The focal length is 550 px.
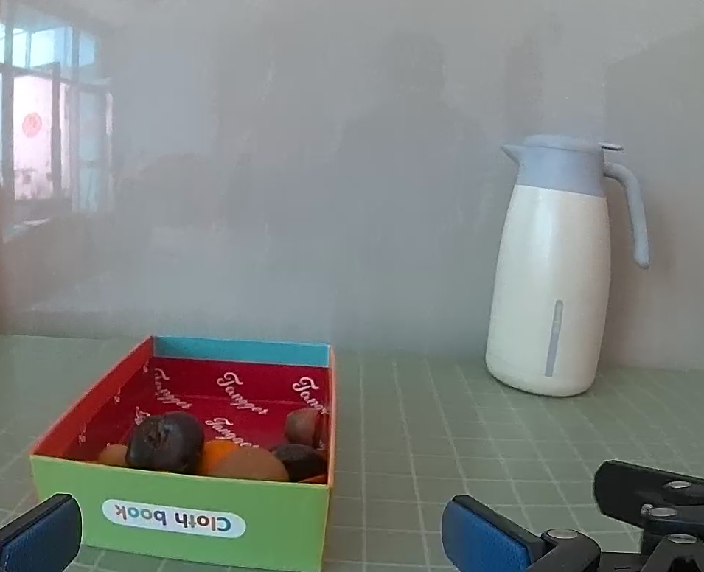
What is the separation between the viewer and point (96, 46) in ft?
2.05

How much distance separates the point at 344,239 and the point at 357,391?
204 mm

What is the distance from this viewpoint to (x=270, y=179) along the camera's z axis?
65.3 centimetres

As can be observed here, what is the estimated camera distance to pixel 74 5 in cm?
61.3

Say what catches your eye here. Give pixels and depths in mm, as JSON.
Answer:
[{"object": "fruits", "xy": [164, 441], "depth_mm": 309}, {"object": "pale green gridded tabletop", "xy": [411, 433], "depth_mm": 456}, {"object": "box", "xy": [189, 513], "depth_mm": 257}]

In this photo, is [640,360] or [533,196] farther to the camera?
[640,360]

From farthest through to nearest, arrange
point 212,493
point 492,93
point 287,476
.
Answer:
1. point 492,93
2. point 287,476
3. point 212,493

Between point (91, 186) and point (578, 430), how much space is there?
634 millimetres

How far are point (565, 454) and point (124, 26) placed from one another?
0.70m

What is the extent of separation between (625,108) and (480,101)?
0.20 metres

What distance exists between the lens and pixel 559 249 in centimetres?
53.3

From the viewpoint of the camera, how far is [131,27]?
0.62 metres

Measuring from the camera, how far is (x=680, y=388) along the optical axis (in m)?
0.60

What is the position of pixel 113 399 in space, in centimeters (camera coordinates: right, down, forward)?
(-18.1, 8.4, 38.8)

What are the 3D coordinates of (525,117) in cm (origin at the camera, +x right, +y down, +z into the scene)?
(21.6, -20.9, 63.5)

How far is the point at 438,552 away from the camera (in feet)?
0.98

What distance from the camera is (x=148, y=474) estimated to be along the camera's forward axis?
0.25 m

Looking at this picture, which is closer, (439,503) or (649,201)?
(439,503)
